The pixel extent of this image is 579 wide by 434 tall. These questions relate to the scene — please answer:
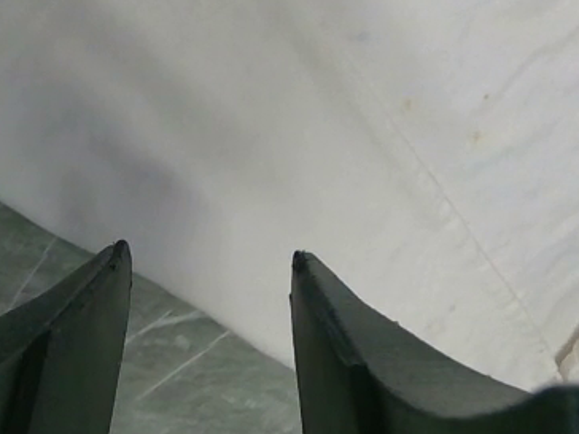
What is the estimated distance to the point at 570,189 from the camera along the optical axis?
0.356 m

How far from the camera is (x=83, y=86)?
0.186 metres

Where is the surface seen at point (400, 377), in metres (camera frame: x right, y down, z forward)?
(0.013, 0.020, 0.079)

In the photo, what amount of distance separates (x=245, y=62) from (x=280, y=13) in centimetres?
2.1

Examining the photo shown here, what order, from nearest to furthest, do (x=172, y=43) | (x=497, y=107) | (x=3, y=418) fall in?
1. (x=3, y=418)
2. (x=172, y=43)
3. (x=497, y=107)

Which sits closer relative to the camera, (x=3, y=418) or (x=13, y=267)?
(x=3, y=418)

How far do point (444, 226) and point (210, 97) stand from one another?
147mm

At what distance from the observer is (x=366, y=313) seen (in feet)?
0.345

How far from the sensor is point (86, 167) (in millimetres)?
199

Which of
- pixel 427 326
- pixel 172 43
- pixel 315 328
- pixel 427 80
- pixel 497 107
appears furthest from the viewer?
pixel 427 326

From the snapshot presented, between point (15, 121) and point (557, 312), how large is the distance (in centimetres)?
35.0

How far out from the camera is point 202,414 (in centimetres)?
28.3

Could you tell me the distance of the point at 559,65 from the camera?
0.304 meters

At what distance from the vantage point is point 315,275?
127 mm

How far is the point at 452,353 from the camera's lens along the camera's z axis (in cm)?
36.2

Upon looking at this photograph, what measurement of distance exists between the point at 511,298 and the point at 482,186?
0.090 metres

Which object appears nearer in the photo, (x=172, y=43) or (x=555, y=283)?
(x=172, y=43)

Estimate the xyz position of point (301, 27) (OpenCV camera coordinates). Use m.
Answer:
(0.004, -0.067, 0.218)

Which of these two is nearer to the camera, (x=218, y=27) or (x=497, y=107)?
(x=218, y=27)

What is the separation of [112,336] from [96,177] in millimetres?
89

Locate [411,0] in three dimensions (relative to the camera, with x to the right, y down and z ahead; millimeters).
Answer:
(46, -83, 238)

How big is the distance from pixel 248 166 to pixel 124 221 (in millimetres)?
50

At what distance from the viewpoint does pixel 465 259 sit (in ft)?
1.078
